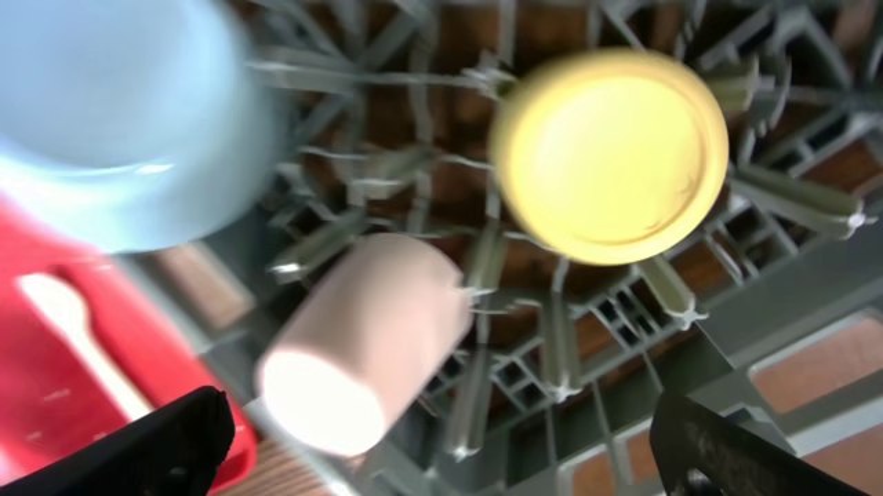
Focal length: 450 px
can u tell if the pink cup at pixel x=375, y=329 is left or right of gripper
left
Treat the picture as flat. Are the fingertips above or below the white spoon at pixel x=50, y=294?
Below.
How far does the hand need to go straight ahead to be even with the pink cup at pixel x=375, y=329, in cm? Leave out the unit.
7.5
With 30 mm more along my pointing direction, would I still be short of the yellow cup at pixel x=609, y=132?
Yes.
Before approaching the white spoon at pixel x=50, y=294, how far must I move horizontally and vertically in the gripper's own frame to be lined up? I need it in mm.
left 279; down 92
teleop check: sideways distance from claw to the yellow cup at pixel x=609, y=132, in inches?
right 1.7
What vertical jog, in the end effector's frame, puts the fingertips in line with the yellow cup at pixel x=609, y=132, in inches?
up 2.0
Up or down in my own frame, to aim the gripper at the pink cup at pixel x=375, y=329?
down
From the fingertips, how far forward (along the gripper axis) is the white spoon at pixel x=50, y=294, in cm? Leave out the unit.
20.1
